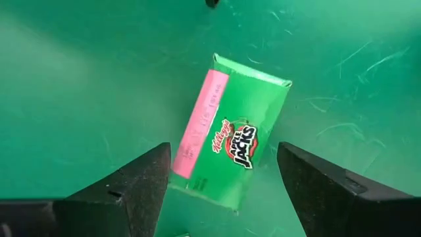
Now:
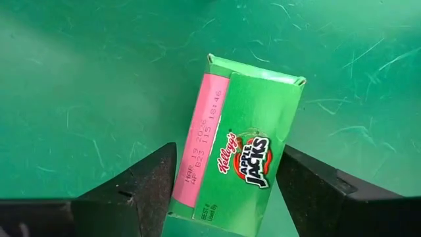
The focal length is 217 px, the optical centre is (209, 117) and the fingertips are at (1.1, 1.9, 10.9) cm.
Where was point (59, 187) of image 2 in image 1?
[72, 178]
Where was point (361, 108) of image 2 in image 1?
[351, 106]
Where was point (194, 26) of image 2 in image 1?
[195, 32]
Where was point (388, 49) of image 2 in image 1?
[375, 51]
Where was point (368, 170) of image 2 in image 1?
[360, 165]
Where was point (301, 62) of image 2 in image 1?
[292, 64]
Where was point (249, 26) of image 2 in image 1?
[244, 31]
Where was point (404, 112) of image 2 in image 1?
[393, 110]
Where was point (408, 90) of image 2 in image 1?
[395, 89]
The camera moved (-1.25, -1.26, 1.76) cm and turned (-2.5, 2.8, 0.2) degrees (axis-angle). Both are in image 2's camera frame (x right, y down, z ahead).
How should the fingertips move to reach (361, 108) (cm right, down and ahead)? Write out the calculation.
Same point in image 1: (351, 106)
Lens distortion: small
Without the rotation = (351, 106) rotated by (2.5, -2.8, -0.2) degrees = (337, 96)
Shift in x = 337 - 361 = -24 px
Pixels from centre = 337 - 209 = 128 px
Depth = (focal length × move right - pixels from centre × move ahead) / shift = (217 × (-1.25) - 128 × 1.76) / (-24) = (-271.25 - 225.28) / (-24) = -496.53 / (-24) = 20.7 cm
Right of the camera ≈ 14.7 cm
Down from the camera ≈ -0.8 cm
From the fingertips = (right, down, depth) - fingertips = (14.7, -0.8, 20.7) - (1.1, 1.9, 10.9) = (13.6, -2.7, 9.8) cm
Between the fingers? no
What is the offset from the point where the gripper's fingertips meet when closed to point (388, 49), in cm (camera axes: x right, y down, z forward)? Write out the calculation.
Same point in image 1: (375, 51)
Lens distortion: small
Without the rotation = (375, 51) rotated by (2.5, -2.8, -0.2) degrees = (361, 42)
Shift in x = 361 - 388 = -27 px
Pixels from centre = 361 - 209 = 152 px
Depth = (focal length × move right - pixels from centre × move ahead) / shift = (217 × (-1.25) - 152 × 1.76) / (-27) = (-271.25 - 267.52) / (-27) = -538.77 / (-27) = 20.0 cm
Right of the camera ≈ 16.7 cm
Down from the camera ≈ -6.3 cm
From the fingertips = (right, down, depth) - fingertips = (16.7, -6.3, 20.0) - (1.1, 1.9, 10.9) = (15.6, -8.2, 9.1) cm
Between the fingers? no
